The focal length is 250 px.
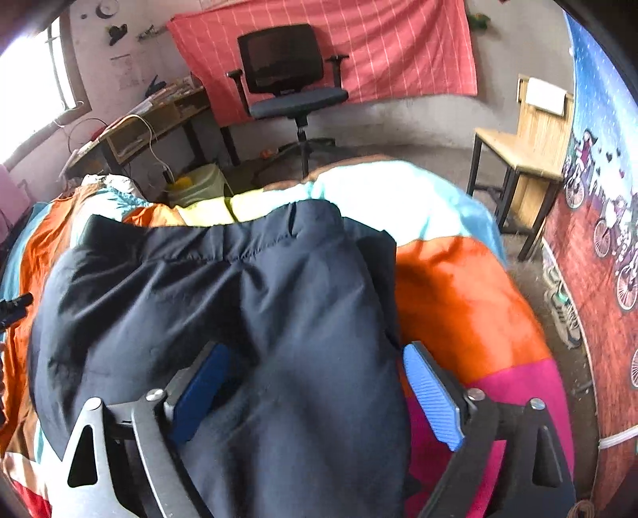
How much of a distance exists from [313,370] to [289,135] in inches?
69.96

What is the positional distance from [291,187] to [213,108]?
1405 mm

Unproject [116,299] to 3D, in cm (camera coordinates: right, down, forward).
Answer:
(-13.8, 1.5, 12.9)

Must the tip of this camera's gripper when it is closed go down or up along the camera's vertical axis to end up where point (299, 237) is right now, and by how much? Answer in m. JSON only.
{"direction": "up", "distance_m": 0.064}

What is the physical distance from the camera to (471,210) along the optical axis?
0.308 m

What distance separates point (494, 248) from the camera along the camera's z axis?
30.4 centimetres

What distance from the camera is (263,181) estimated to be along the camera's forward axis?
1400 millimetres

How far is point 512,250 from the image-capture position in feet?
2.544

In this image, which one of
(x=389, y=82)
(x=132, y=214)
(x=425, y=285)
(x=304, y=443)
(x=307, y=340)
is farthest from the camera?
(x=389, y=82)

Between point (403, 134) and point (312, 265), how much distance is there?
1.762 meters

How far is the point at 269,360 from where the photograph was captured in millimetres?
131

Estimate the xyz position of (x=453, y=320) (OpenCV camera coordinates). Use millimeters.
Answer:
(129, 40, 203)

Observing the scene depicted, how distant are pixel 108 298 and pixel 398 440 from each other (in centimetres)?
19.8

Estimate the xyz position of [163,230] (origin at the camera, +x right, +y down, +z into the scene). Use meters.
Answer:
(-0.136, -0.042, 0.187)

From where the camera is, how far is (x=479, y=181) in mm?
1146

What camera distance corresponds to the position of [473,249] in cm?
26.5

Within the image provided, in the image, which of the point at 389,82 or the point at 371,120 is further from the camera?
the point at 371,120

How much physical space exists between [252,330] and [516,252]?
1.082m

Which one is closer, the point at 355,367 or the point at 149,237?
the point at 355,367

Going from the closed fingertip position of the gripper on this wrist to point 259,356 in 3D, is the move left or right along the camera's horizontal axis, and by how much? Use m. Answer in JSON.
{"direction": "left", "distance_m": 0.033}

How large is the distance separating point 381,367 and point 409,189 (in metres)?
0.296

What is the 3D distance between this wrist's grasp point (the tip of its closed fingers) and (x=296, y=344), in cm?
1.2

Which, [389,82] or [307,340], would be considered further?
[389,82]

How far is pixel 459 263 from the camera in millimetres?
254

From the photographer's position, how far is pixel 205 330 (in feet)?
0.418

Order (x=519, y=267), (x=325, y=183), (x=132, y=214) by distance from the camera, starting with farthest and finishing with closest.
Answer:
1. (x=519, y=267)
2. (x=132, y=214)
3. (x=325, y=183)

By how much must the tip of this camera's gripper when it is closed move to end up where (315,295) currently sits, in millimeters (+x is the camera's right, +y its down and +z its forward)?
(-1, -26, 13)
